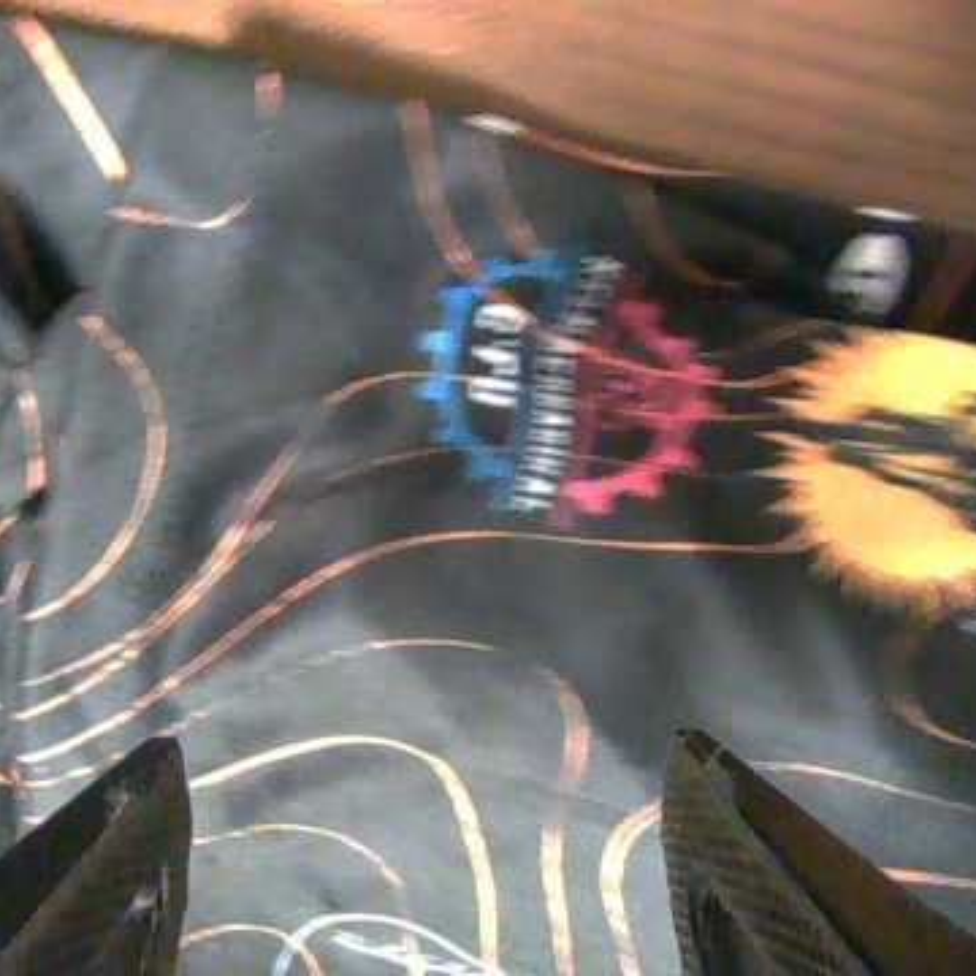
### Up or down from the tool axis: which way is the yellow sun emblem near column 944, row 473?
Move up.

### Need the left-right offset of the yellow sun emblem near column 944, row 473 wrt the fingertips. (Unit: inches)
It's 2.6 in to the right.

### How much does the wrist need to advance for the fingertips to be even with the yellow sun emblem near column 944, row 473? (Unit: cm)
2.8 cm.

